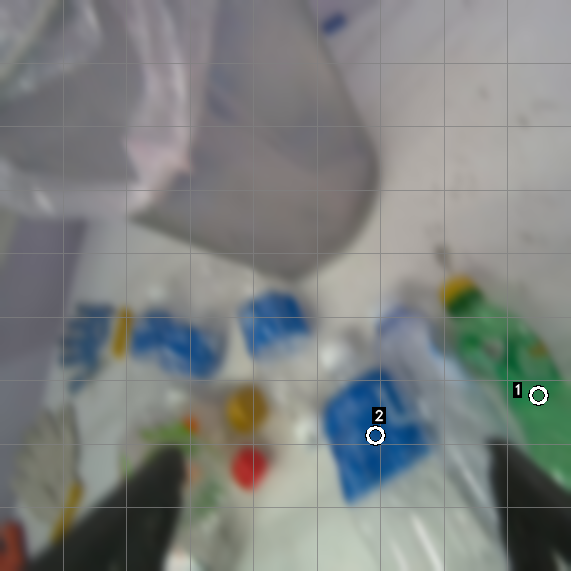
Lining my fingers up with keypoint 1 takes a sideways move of 12.3 cm to the right.
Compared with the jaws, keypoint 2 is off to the right.
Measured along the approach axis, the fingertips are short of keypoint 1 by 7.5 cm.
